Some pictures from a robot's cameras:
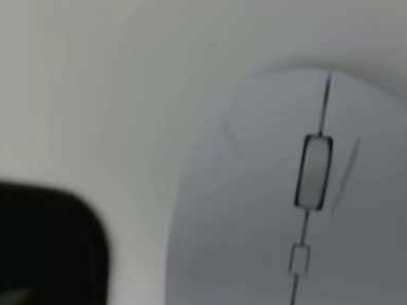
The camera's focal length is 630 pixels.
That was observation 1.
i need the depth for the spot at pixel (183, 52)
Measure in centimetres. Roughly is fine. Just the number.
17
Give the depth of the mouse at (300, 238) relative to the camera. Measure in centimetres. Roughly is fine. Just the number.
16
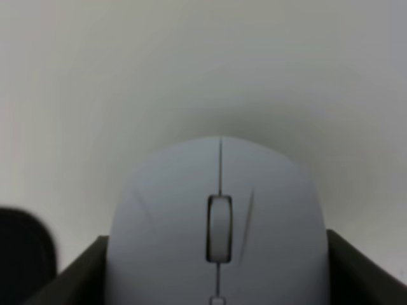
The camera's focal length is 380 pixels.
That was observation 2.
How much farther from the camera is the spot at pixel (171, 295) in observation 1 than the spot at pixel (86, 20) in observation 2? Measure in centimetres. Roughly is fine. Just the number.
3
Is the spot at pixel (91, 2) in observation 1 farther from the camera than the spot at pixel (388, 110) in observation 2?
yes
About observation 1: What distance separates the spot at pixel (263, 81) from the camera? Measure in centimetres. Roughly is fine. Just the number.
16
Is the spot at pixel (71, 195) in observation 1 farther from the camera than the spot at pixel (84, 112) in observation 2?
yes
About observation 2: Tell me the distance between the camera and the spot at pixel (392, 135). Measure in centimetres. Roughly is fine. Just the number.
14
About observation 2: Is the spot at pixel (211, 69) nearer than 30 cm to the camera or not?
yes
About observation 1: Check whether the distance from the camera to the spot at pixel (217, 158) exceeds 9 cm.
yes
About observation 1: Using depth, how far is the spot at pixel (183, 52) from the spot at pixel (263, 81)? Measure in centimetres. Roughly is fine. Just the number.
2
